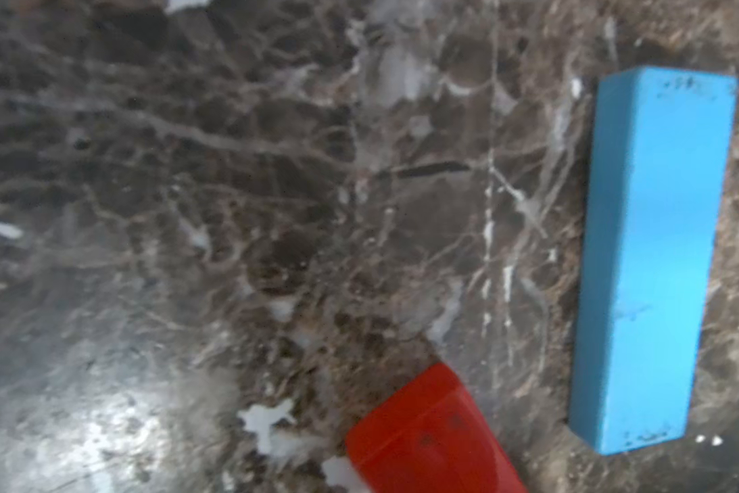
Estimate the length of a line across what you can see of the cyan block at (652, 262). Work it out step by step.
Real size ~ 3.1 cm
Edge pixels: (583, 254), (709, 270)
Size in the image = sqrt((709 - 583)**2 + (270 - 254)**2) = 127 px
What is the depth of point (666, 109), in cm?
10.0
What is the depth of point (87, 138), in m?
0.081
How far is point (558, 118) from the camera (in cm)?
10.8
